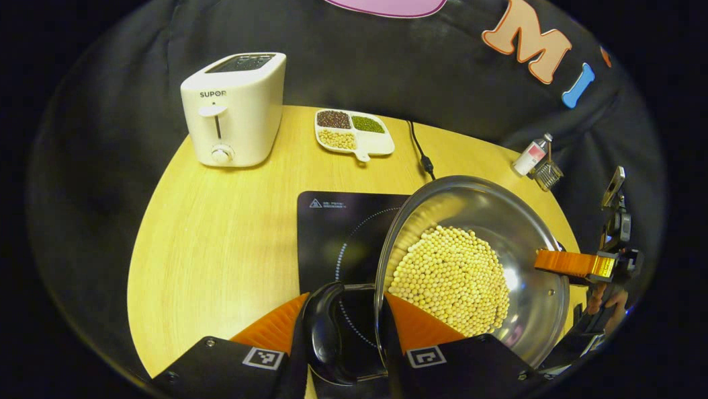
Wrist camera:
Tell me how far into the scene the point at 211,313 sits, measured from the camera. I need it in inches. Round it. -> 6 in
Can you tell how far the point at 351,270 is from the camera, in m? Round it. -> 0.19 m
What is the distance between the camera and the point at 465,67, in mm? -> 375 mm
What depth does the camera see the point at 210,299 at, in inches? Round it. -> 7 in
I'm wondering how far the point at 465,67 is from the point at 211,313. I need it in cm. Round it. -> 69 cm
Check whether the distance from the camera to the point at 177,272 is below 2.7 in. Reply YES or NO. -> NO
